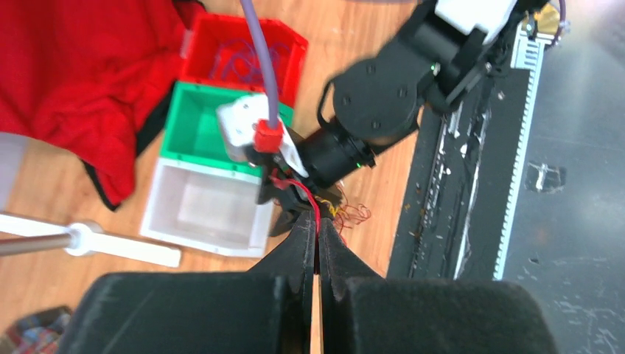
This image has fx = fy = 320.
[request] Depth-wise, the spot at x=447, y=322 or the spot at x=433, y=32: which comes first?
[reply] That would be the spot at x=447, y=322.
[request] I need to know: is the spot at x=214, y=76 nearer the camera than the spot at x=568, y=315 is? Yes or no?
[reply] No.
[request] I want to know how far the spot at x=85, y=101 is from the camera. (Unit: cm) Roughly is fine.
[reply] Around 51 cm.
